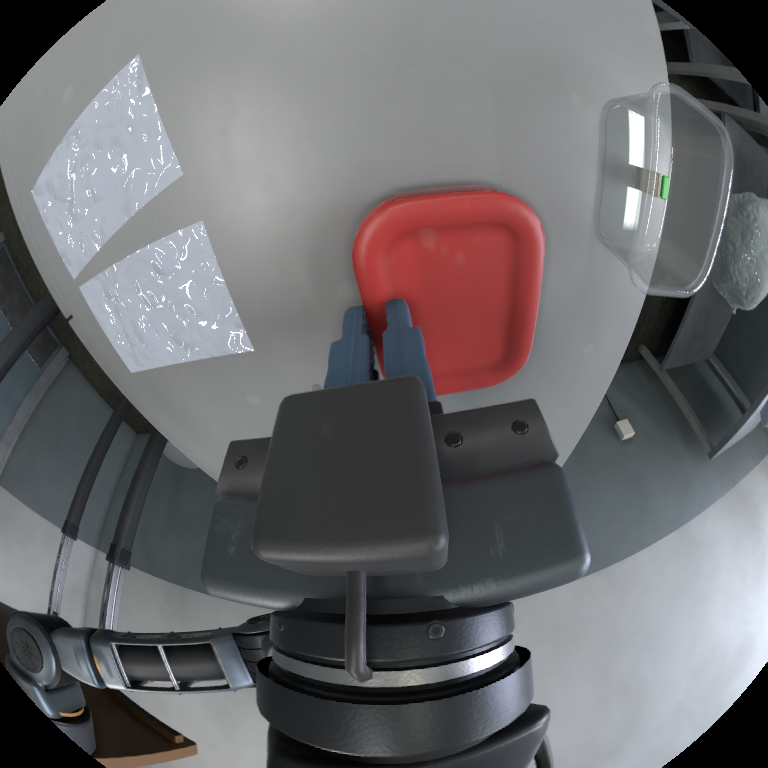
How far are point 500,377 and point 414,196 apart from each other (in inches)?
5.03

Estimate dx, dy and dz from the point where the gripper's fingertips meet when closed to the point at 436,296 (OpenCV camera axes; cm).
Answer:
(3.0, -1.3, -1.1)

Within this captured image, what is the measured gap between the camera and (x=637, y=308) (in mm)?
169

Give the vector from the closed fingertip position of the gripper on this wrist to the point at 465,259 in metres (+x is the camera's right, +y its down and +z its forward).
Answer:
(0.043, -0.029, -0.026)

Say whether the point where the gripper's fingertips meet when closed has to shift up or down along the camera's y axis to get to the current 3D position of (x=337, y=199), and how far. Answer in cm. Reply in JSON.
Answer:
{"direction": "up", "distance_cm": 6.2}

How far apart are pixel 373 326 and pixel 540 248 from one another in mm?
99

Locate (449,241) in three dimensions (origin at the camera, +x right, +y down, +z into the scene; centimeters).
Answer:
(3.1, -6.8, 12.2)

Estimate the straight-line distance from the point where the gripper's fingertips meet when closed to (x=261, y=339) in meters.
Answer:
0.090

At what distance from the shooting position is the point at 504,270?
0.132m

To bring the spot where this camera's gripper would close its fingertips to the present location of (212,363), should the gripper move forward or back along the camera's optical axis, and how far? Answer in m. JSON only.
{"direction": "forward", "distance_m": 0.045}

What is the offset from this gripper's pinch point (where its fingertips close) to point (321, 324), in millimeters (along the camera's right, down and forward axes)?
(-39, -6, 27)

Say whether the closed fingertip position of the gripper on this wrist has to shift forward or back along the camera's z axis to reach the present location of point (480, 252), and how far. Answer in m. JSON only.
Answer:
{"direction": "back", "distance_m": 0.029}

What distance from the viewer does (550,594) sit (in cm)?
69.3

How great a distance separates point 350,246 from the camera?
0.145 metres

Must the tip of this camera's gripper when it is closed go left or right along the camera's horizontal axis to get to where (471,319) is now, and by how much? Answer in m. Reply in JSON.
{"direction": "right", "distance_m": 0.052}

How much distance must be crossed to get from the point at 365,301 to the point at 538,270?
0.307ft

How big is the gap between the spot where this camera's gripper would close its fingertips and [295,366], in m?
0.085

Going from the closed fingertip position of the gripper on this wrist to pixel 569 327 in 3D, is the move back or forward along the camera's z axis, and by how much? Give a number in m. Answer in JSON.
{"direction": "forward", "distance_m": 0.031}

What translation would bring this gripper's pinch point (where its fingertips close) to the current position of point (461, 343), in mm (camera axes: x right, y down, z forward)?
(49, 9, 12)

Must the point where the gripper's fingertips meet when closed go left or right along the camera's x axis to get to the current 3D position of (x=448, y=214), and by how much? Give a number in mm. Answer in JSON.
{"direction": "right", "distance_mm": 31}
